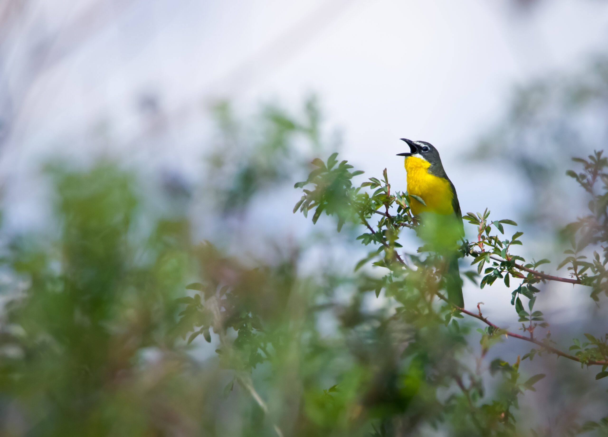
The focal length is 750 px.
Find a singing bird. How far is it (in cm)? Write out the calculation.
Position in the image: (434, 202)
Edges: (418, 141), (464, 306)
Span in the image = sqrt((464 - 418)^2 + (306 - 141)^2) = 171 px
Actual span: about 16.5 cm
Distance from the camera = focal length * actual span / span in the image = 750 * 16.5 / 171 = 72.4 cm
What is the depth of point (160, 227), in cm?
29.9
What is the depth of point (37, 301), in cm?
28.4
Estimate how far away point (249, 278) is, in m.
0.31
